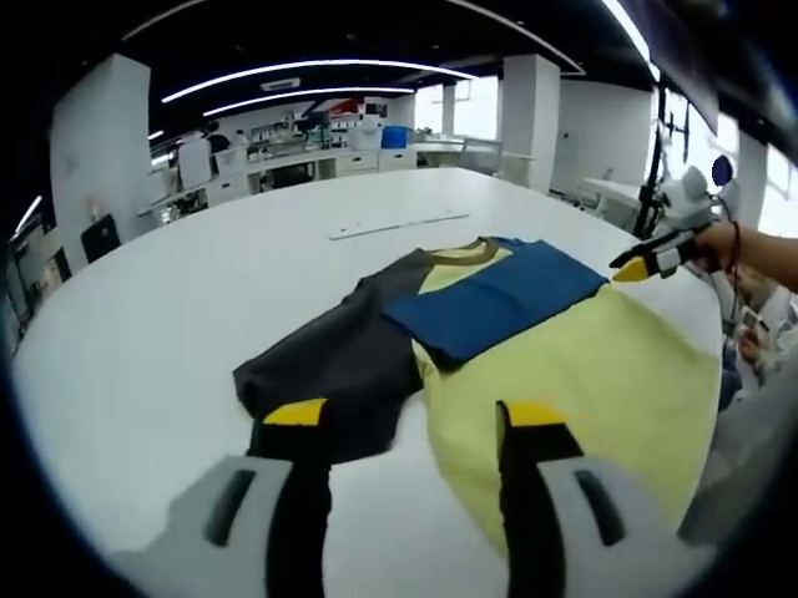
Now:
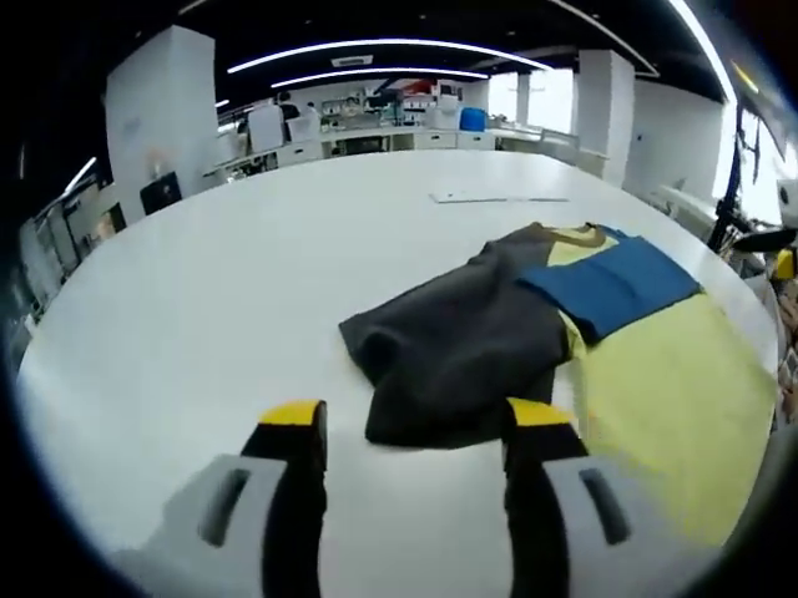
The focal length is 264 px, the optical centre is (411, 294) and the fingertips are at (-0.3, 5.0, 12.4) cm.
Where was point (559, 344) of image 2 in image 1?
[407, 375]
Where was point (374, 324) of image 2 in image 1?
[249, 373]
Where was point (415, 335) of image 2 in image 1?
[280, 380]
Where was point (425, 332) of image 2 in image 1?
[290, 377]
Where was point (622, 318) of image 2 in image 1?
[495, 336]
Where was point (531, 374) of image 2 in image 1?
[372, 409]
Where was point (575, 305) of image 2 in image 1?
[430, 334]
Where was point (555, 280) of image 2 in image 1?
[415, 311]
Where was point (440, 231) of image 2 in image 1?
[326, 271]
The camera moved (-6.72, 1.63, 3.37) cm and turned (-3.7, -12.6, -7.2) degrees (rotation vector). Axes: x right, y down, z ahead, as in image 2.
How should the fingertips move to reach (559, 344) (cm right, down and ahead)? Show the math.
Same point in image 1: (407, 375)
Lens distortion: too large to triangulate
Depth by eye ≈ 15.5 cm
Right of the camera ≈ 9.9 cm
Down from the camera ≈ 3.4 cm
Offset = (right, down, depth) - fingertips = (9.9, 3.4, 15.5) - (-0.3, 5.0, 12.4) = (10.2, -1.6, 3.1) cm
Would the fingertips close on that exact spot? no
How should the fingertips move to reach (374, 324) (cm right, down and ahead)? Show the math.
Same point in image 1: (249, 373)
Lens distortion: too large to triangulate
Depth by eye ≈ 16.7 cm
Right of the camera = (x - centre x) × depth / focal length = (374 - 411) × 16.7 / 264 = -2.3 cm
Down from the camera = (y - centre y) × depth / focal length = (324 - 294) × 16.7 / 264 = 1.9 cm
Offset = (right, down, depth) - fingertips = (-2.3, 1.9, 16.7) - (-0.3, 5.0, 12.4) = (-2.0, -3.1, 4.3) cm
Would the fingertips close on that exact spot? no
